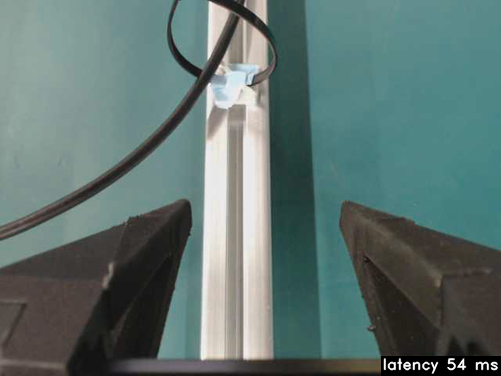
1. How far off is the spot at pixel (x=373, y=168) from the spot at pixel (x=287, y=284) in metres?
About 0.071 metres
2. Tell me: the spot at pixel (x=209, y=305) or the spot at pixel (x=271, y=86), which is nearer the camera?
The spot at pixel (x=209, y=305)
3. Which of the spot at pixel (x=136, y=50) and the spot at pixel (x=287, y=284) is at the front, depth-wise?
The spot at pixel (x=287, y=284)
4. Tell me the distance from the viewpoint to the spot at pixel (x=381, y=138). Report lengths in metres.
About 0.253 metres
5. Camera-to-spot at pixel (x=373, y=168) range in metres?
About 0.248 metres
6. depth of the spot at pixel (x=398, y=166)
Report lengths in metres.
About 0.247 metres
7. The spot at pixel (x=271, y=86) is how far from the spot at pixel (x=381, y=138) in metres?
About 0.063 metres
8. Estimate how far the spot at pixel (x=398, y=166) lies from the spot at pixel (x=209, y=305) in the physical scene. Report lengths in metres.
About 0.113 metres
